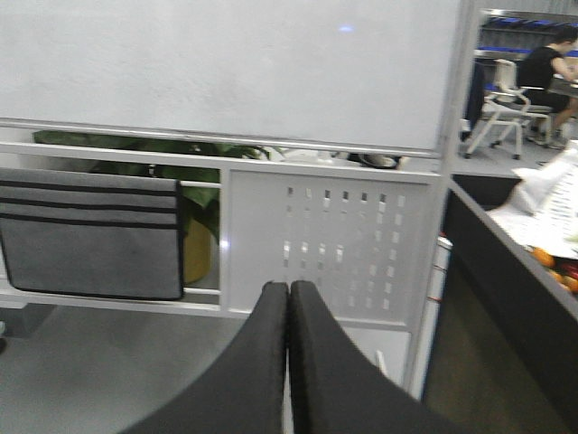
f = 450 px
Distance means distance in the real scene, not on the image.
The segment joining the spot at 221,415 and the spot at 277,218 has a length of 0.898 m.
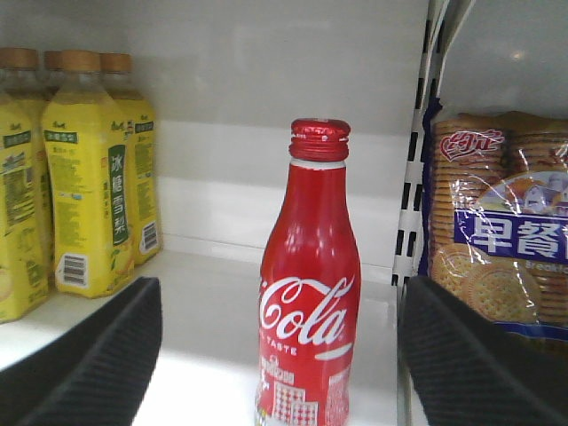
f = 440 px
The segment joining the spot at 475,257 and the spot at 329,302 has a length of 0.177 m.
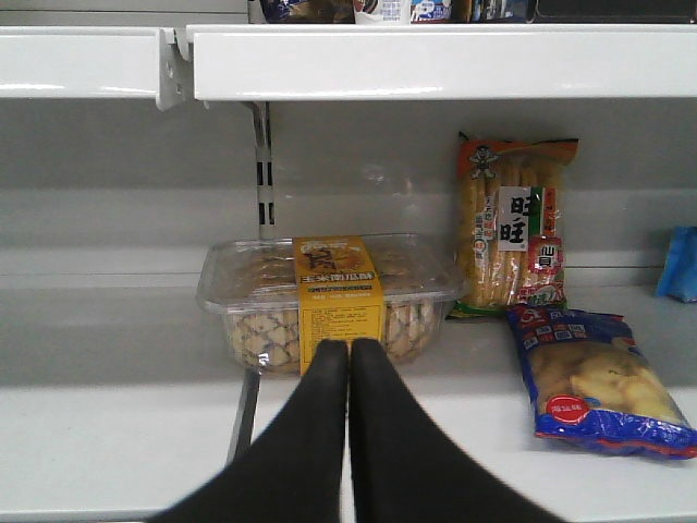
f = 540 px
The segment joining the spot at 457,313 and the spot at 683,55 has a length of 0.398 m.
